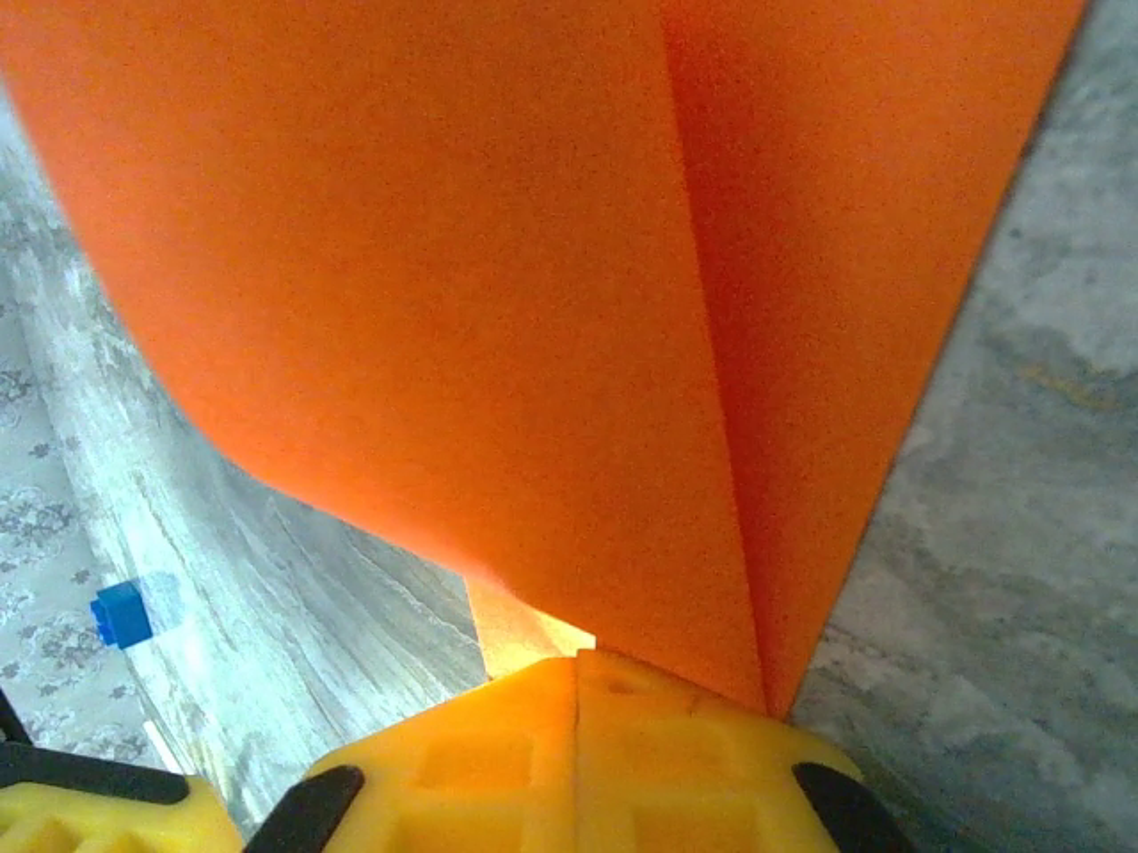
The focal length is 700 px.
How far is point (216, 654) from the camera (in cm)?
29.6
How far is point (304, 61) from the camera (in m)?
0.095
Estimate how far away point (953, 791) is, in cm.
6.0
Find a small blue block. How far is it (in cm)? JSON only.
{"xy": [116, 608], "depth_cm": 42.3}
